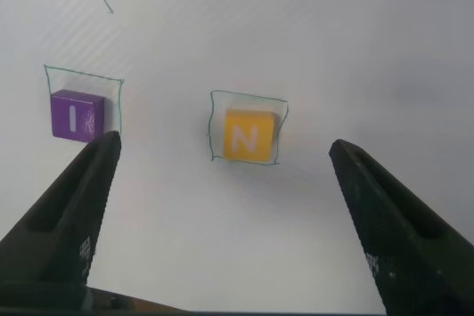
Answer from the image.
In this image, the depth of the block located at (77,107) is roughly 18.2 cm.
The estimated width of the block located at (77,107) is 3.2 cm.
